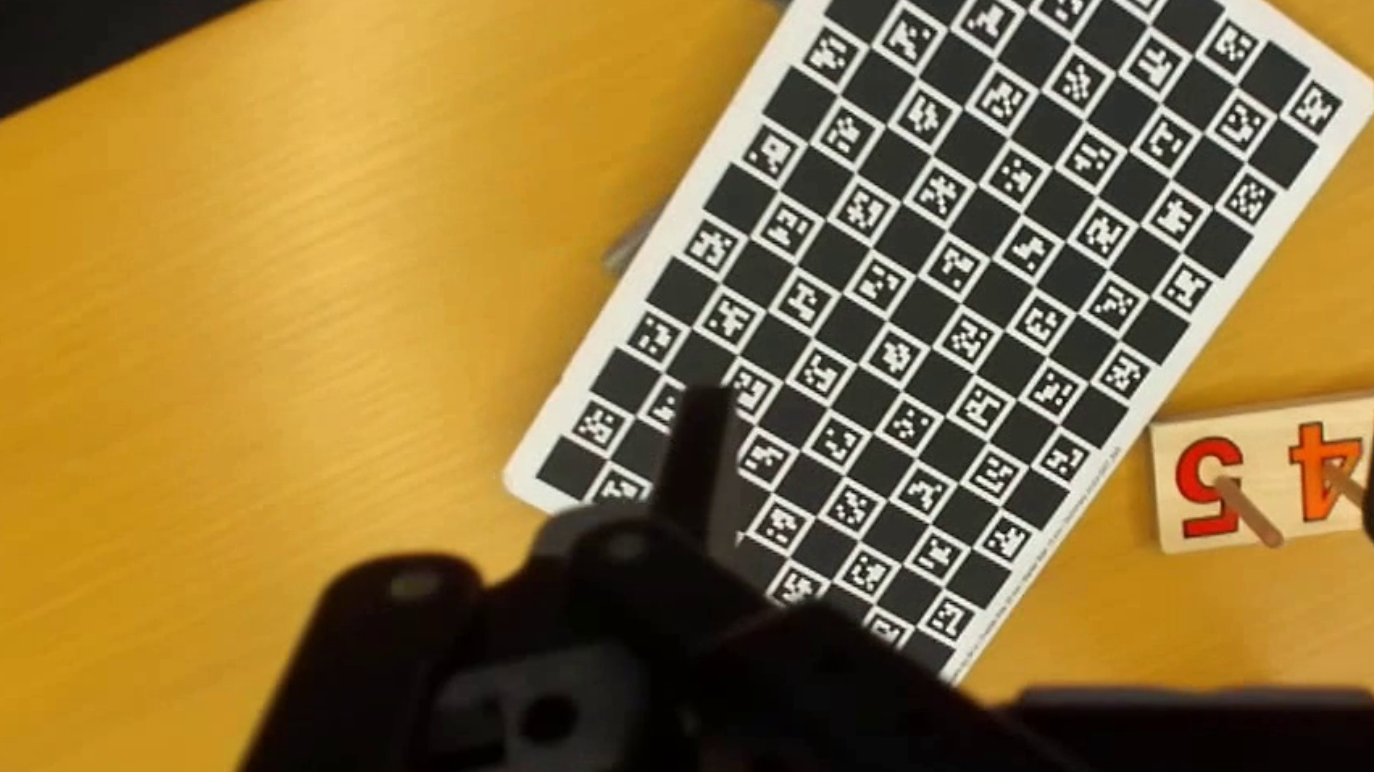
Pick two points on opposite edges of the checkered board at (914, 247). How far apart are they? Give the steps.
True span ≈ 19.9 cm
Endpoints: (718, 124), (1160, 402)
Span in the image = √((1160 - 718)² + (402 - 124)²) = 522 px
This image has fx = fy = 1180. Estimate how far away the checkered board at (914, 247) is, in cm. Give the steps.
Depth = focal length · true span / span in the image = 1180 · 19.9 / 522 = 45.0 cm
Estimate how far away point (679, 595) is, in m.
0.11
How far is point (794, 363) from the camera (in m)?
0.44
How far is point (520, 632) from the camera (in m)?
0.11
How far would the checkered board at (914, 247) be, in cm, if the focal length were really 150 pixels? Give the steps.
Depth = focal length · true span / span in the image = 150 · 19.9 / 522 = 5.7 cm
